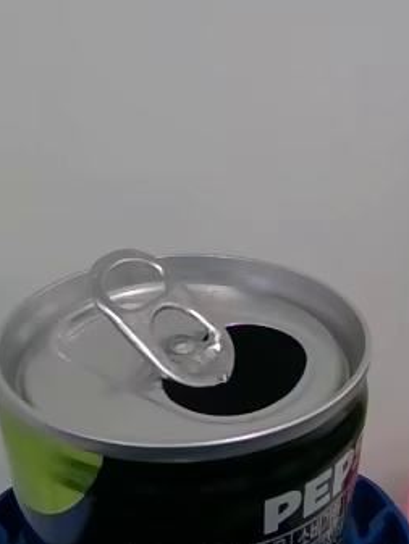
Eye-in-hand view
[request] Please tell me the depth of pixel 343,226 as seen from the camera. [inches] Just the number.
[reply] 12.0
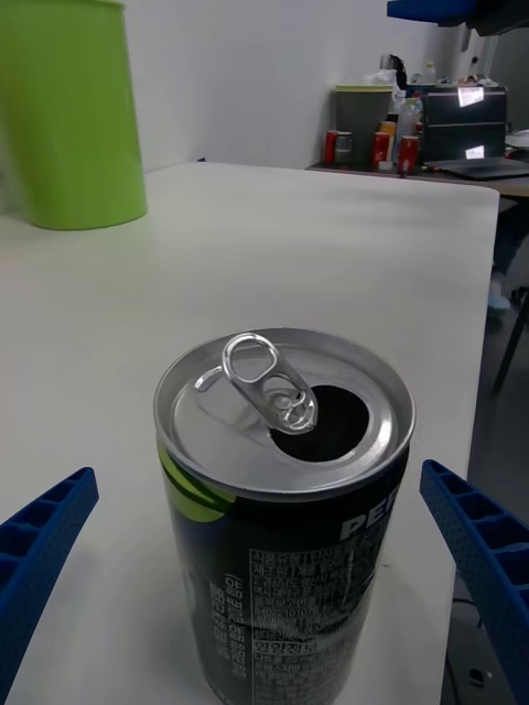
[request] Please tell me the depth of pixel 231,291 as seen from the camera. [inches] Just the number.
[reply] 14.7
